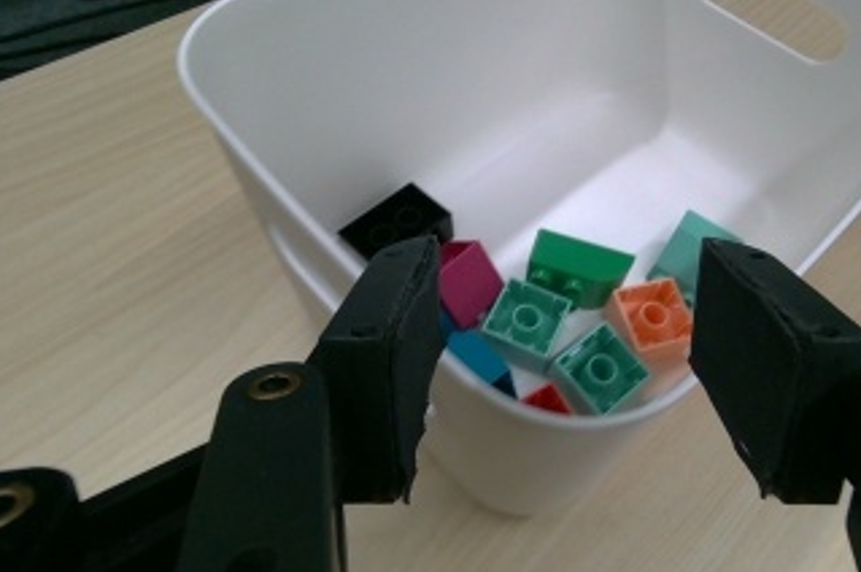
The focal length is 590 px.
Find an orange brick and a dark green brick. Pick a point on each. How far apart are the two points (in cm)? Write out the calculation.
Orange brick: pixel (651, 314), depth ≈ 26.6 cm
Dark green brick: pixel (578, 265), depth ≈ 27.0 cm
Offset across the image ≈ 3.9 cm
Depth offset = 27.0 - 26.6 = 0.4 cm
Total distance = √(offset across the image² + depth offset²) = √(3.9² + 0.4²) = 3.9 cm
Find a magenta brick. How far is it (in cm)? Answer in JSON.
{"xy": [470, 281], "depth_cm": 27.1}
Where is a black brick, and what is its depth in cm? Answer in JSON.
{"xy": [395, 219], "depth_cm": 29.0}
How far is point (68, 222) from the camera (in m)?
0.30
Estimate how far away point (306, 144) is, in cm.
24.2
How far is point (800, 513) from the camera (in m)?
0.26
